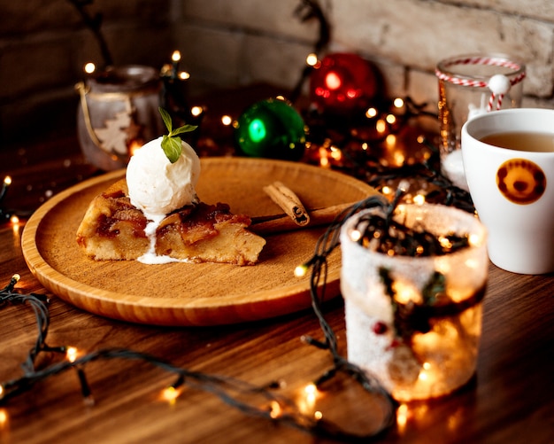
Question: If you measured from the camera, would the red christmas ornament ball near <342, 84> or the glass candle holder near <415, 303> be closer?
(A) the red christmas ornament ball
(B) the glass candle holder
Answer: (B)

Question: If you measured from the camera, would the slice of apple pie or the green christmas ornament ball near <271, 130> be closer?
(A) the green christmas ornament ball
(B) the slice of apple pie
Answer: (B)

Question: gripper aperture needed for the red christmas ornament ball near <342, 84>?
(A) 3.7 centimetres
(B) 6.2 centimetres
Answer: (B)

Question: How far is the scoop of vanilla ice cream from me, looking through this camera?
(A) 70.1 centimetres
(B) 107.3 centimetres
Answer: (A)

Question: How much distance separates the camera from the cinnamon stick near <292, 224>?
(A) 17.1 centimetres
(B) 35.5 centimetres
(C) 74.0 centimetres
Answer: (C)

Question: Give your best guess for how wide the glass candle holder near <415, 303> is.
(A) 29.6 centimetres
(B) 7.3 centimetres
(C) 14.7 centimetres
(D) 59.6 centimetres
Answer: (B)

